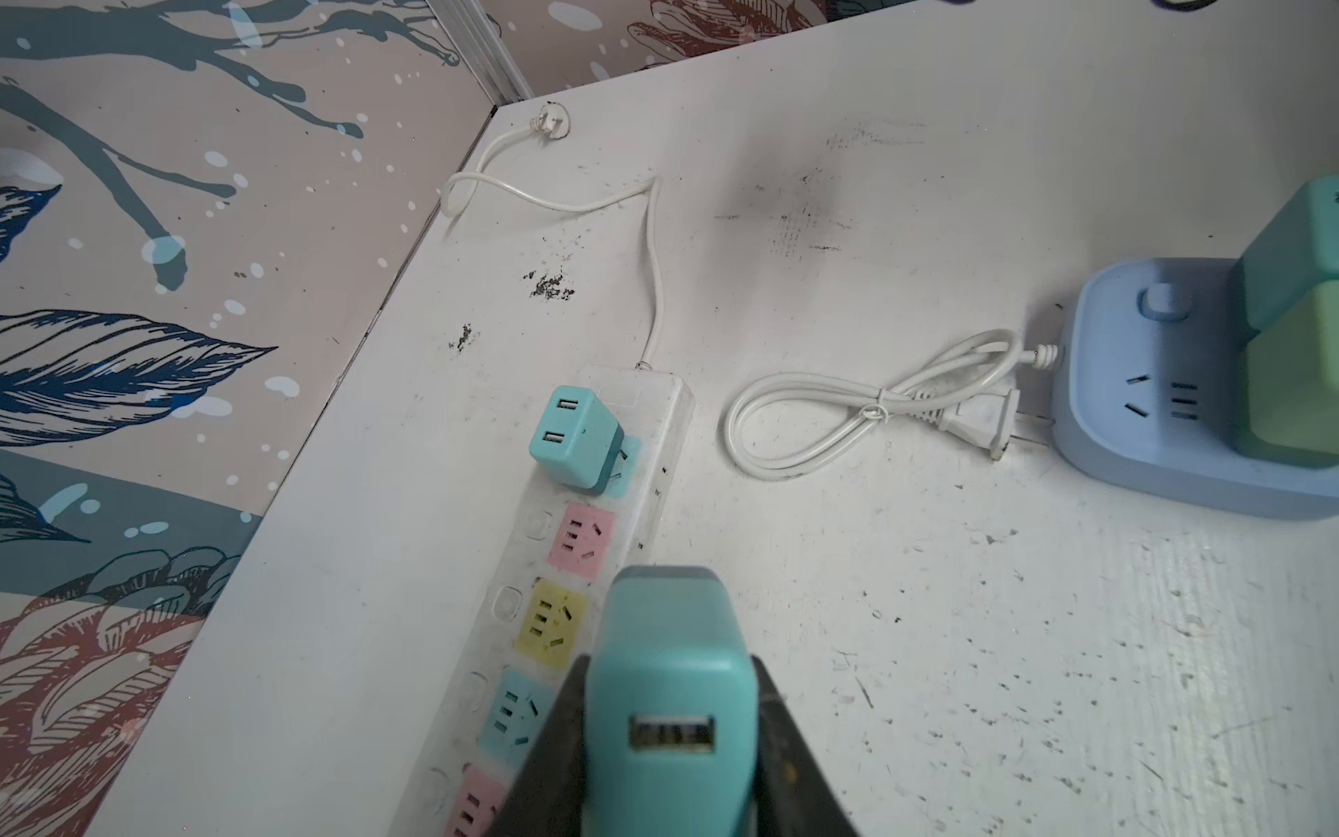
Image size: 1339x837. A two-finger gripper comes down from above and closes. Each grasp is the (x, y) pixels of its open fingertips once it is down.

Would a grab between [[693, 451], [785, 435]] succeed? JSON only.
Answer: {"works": false, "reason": "blocked"}

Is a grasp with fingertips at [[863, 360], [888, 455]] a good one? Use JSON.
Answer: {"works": true}

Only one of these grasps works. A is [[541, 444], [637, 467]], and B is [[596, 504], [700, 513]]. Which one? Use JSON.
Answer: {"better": "A", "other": "finger_hits_object"}

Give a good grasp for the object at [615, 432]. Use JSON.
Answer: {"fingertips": [[527, 470], [653, 437]]}

